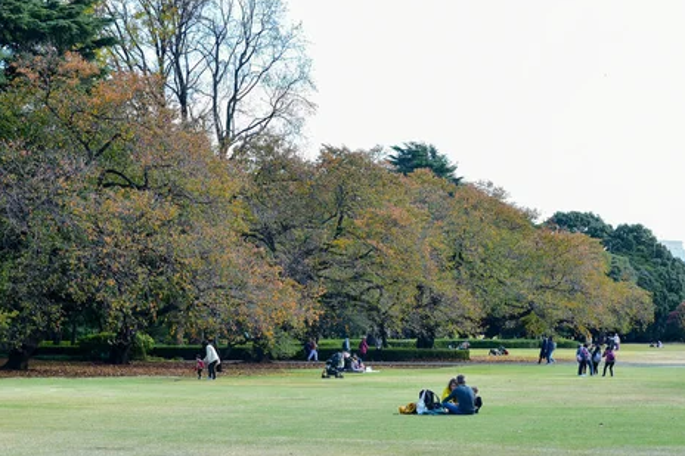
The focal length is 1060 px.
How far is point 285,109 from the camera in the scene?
56.0 meters

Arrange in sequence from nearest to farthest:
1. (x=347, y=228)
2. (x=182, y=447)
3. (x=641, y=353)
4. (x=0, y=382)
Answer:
(x=182, y=447) < (x=0, y=382) < (x=347, y=228) < (x=641, y=353)

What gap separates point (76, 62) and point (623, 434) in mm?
30543

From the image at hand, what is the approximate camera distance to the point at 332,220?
54.5 metres

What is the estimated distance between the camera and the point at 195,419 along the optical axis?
67.1ft

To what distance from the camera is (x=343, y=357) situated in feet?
138

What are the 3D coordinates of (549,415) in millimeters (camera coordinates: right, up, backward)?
(4217, -3813, -21370)

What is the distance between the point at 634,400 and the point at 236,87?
35380 mm

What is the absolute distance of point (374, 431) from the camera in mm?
17944

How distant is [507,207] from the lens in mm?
67626

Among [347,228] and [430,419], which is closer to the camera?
[430,419]

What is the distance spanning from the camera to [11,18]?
43.9 m

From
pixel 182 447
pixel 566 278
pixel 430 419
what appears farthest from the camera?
pixel 566 278

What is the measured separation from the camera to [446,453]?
1471cm

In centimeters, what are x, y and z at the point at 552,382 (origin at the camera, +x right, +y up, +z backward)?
(716, -528, -3578)

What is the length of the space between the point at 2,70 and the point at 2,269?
8006 mm

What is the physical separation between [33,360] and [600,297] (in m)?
34.2

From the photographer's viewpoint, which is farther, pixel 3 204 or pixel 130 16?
pixel 130 16

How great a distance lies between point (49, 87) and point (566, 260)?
35.9 meters

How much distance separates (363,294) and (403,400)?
26.9m

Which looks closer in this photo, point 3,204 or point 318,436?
point 318,436

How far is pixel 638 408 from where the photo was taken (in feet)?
76.8

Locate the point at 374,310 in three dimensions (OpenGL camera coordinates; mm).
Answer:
(1618, -4210, -53890)
